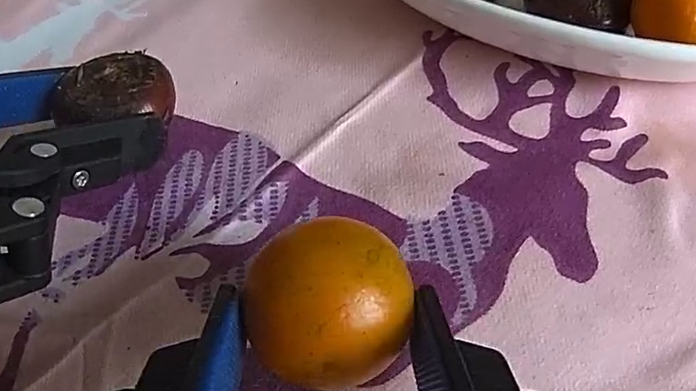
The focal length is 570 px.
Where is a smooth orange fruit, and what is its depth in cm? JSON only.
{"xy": [327, 302], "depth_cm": 10.5}
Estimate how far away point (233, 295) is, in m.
0.11
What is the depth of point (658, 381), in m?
0.12
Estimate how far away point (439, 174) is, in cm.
17.4
